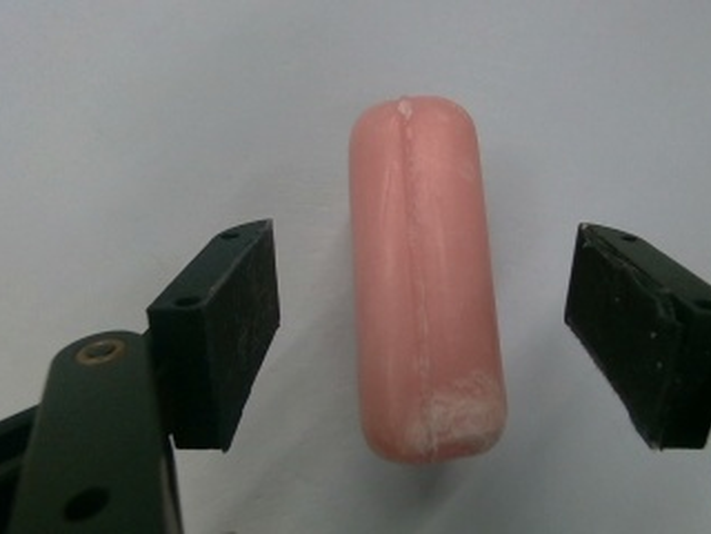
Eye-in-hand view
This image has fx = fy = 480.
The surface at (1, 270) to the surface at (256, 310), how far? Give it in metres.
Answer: 0.110
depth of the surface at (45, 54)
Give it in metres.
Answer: 0.175
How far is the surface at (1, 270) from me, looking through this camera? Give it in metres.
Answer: 0.159
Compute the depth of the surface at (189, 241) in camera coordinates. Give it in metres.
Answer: 0.158
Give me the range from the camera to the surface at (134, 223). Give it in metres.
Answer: 0.160
